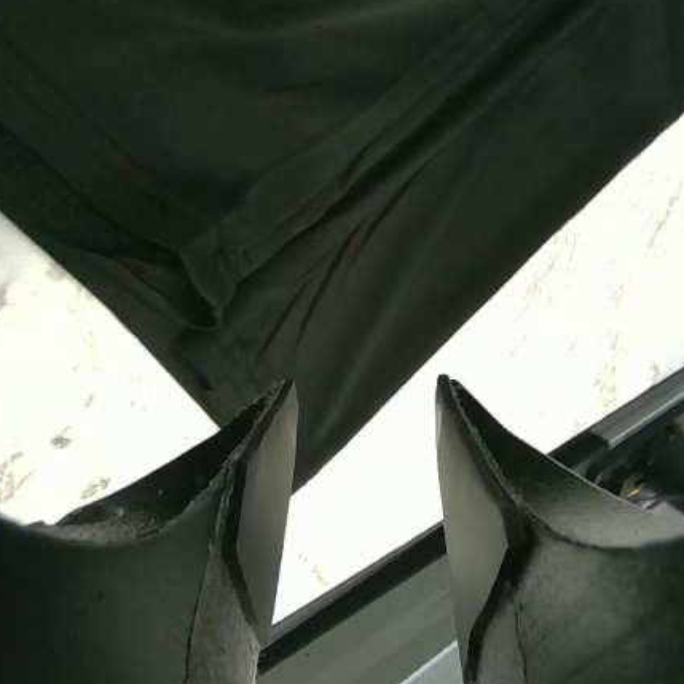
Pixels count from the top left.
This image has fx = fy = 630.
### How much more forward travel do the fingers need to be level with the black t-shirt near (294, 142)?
8.8 cm.

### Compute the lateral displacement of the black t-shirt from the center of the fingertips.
Left 2.2 cm.

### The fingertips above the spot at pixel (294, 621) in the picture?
Yes.

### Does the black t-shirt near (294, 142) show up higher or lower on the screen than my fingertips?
Higher.

